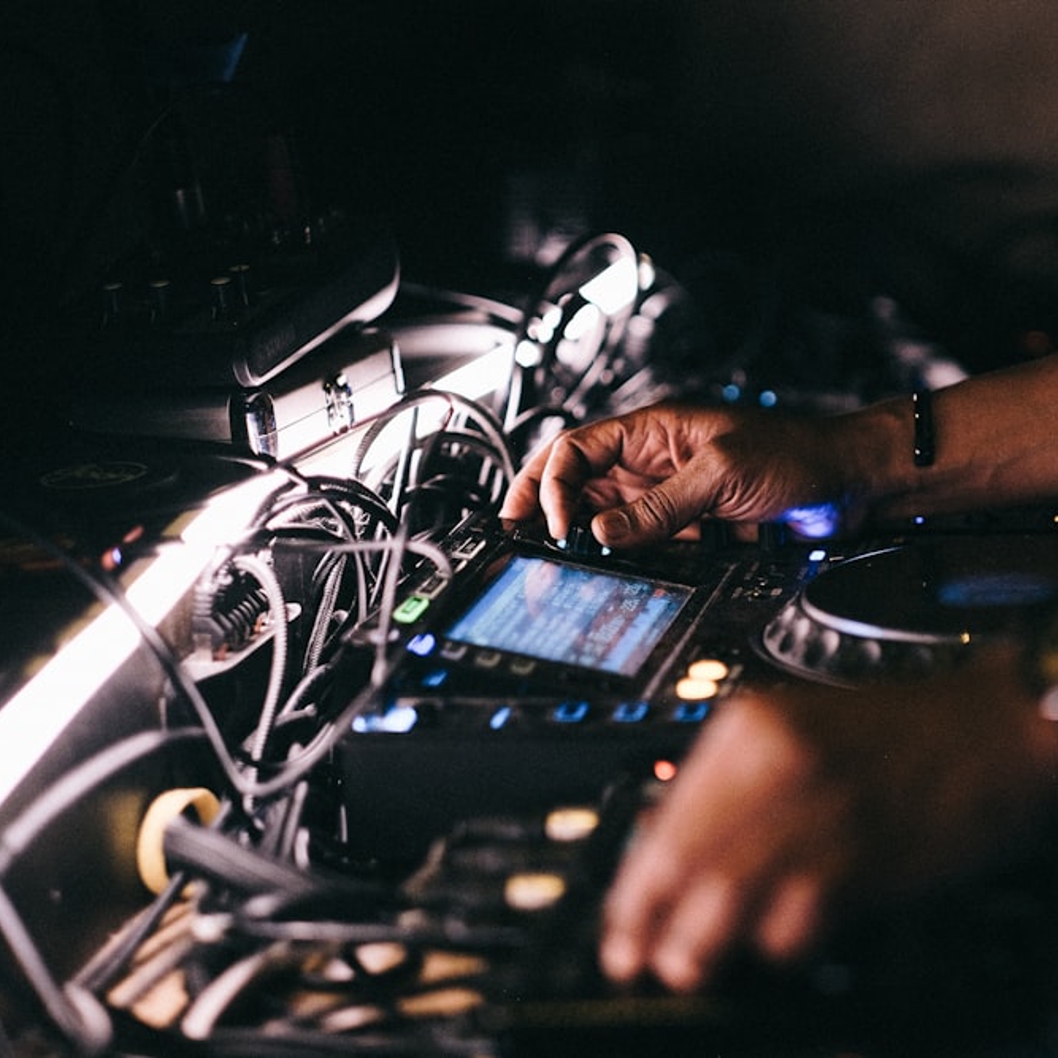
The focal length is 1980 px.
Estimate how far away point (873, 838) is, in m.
0.76
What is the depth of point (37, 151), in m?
1.38
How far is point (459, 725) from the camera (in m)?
0.92
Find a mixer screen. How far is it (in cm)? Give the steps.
Location: (571, 616)
Opposite edges: (463, 613), (676, 616)
Size in pixels = √((676 − 463)² + (616 − 613)²) = 213 px
Physical size ≈ 11.0 cm
Depth = focal length × physical size ÷ size in pixels = 1980 × 11.0 ÷ 213 = 102.3 cm
